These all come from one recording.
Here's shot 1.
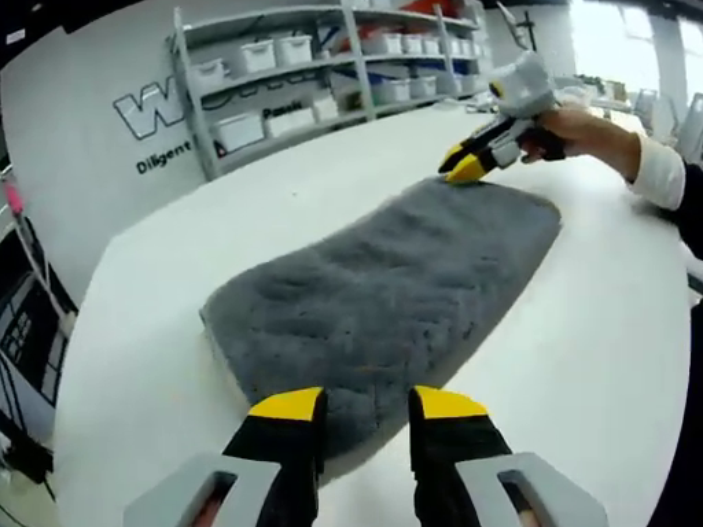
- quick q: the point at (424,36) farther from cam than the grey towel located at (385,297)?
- Yes.
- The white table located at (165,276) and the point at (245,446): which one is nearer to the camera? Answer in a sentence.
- Of the point at (245,446) and the white table located at (165,276), the one nearer the lens is the point at (245,446).
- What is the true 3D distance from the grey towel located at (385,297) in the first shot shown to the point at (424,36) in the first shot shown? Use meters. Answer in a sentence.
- The vector from the grey towel located at (385,297) in the first shot shown to the point at (424,36) in the first shot shown has a length of 3.769m.
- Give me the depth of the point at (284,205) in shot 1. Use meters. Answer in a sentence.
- The range from the camera to the point at (284,205) in shot 1 is 0.482m.
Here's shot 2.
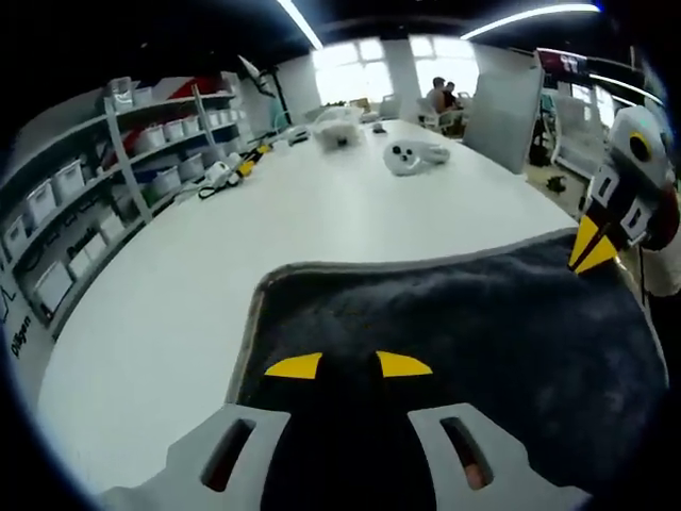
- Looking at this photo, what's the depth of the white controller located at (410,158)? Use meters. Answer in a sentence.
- The white controller located at (410,158) lies at roughly 0.341m from the camera.
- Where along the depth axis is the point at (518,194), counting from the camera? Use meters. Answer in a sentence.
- The point at (518,194) sits 0.237m from the camera.
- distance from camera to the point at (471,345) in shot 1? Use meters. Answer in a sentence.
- The estimated depth of the point at (471,345) in shot 1 from the camera is 0.168m.
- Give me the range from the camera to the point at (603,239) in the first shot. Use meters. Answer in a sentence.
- Measured from the camera, the point at (603,239) in the first shot is 0.218m away.
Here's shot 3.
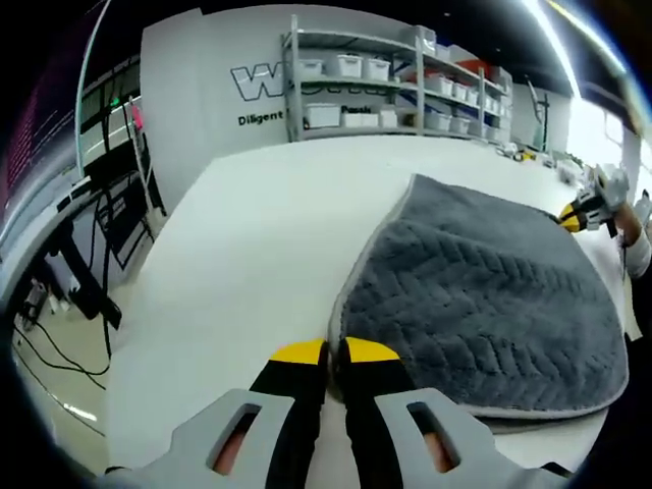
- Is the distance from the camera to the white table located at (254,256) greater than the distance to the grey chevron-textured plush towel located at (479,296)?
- Yes.
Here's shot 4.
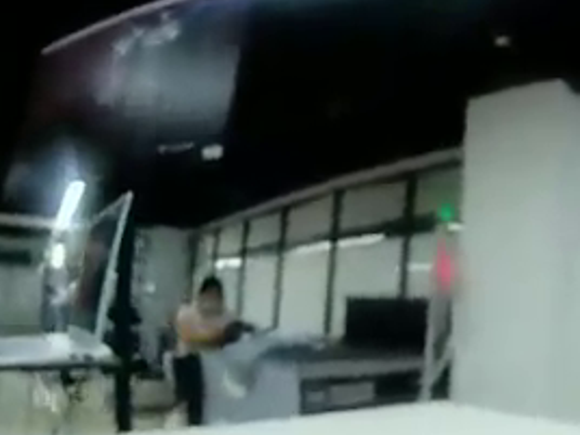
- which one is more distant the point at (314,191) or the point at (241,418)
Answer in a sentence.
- Comparing the point at (314,191) with the point at (241,418), the object at greater depth is the point at (314,191).
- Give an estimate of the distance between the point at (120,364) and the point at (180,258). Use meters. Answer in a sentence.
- The distance separating the point at (120,364) and the point at (180,258) is roughly 5.349m.
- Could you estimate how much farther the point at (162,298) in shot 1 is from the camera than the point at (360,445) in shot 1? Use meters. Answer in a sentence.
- The point at (162,298) in shot 1 is more remote from the camera than the point at (360,445) in shot 1 by 0.182m.
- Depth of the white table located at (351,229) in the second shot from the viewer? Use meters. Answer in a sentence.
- The white table located at (351,229) in the second shot sits 0.247m from the camera.
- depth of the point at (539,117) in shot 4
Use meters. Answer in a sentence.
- Along the camera's viewing axis, the point at (539,117) in shot 4 is 2.580m out.
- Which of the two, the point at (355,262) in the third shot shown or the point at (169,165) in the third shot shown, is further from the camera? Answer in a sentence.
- Of the point at (355,262) in the third shot shown and the point at (169,165) in the third shot shown, the one farther from the camera is the point at (169,165) in the third shot shown.
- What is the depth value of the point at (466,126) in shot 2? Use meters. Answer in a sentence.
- The distance from the camera to the point at (466,126) in shot 2 is 0.747m.
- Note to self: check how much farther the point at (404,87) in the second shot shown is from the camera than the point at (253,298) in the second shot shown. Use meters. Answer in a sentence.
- From the camera, the point at (404,87) in the second shot shown is more distant than the point at (253,298) in the second shot shown by 3.875m.
